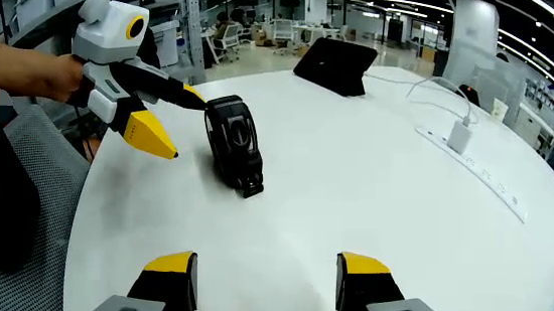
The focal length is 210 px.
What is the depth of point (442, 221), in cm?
17.4
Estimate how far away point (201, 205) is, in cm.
21.6
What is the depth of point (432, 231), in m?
0.167
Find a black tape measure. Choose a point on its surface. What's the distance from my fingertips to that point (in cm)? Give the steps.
Where the fingertips would meet: at (273, 246), depth: about 12.5 cm
Black tape measure: at (228, 117), depth: about 21.9 cm
Ahead = object depth - fingertip depth = 21.9 - 12.5 = 9.4 cm
Right of the fingertips: about -4.5 cm
Down from the fingertips: about -9.5 cm
Straight-line distance = sqrt(ahead^2 + right^2 + down^2) = sqrt(9.4^2 + (-4.5)^2 + (-9.5)^2) = 14.1 cm
